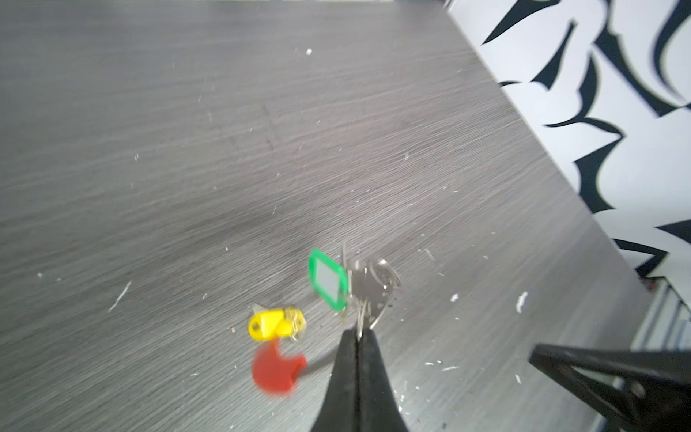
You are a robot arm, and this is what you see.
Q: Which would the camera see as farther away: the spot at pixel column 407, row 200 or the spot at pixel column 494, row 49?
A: spot at pixel column 494, row 49
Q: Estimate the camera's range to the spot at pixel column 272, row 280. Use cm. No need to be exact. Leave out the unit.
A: 25
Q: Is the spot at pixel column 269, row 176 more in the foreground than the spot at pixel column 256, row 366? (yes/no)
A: No
